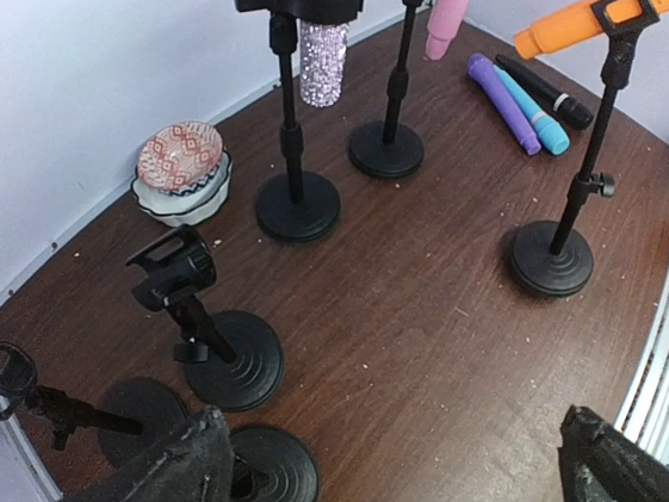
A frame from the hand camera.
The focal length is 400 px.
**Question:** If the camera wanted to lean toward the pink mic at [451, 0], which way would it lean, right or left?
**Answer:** right

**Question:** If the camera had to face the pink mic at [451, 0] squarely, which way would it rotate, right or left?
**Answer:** right

